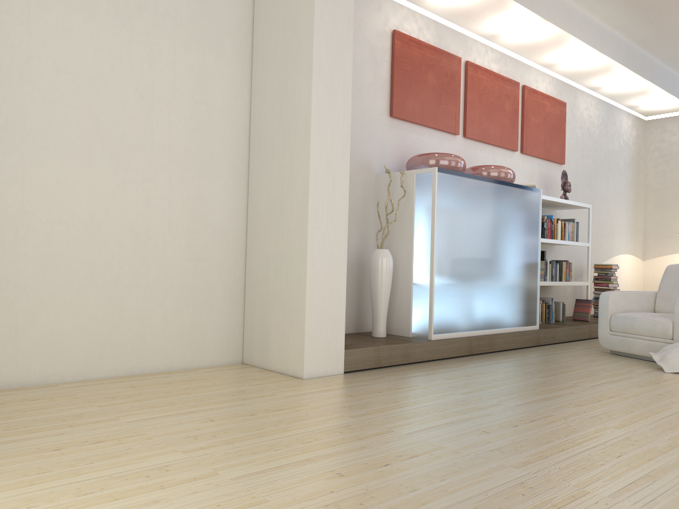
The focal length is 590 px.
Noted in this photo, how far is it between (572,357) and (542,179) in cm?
280

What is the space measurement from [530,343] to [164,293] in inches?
139

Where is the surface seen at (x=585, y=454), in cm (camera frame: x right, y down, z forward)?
(101, 82, 241)

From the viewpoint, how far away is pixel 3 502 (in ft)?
5.83

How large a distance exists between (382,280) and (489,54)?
3183 mm

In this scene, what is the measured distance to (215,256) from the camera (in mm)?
4182

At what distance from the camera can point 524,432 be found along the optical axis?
271cm

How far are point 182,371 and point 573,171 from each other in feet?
19.4

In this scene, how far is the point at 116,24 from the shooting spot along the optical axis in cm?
370

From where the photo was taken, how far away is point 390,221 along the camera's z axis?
508 centimetres

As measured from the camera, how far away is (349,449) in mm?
2388

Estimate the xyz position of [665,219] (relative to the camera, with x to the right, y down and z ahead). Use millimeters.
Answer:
(5027, -537, 9069)

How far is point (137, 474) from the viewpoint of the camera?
2033 mm

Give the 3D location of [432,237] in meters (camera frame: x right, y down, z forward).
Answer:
(0.75, -0.14, 4.74)

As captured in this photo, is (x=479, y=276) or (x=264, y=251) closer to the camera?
(x=264, y=251)

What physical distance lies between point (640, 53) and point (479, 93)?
270 centimetres

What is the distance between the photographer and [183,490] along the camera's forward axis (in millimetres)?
1911

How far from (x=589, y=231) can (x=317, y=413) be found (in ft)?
17.3

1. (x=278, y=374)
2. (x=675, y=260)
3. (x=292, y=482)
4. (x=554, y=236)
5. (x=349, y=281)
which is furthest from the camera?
(x=675, y=260)

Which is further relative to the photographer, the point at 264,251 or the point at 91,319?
the point at 264,251

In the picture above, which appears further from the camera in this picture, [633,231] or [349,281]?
[633,231]

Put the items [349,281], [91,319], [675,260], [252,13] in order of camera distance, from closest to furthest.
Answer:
[91,319] → [252,13] → [349,281] → [675,260]

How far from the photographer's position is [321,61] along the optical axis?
12.7 ft
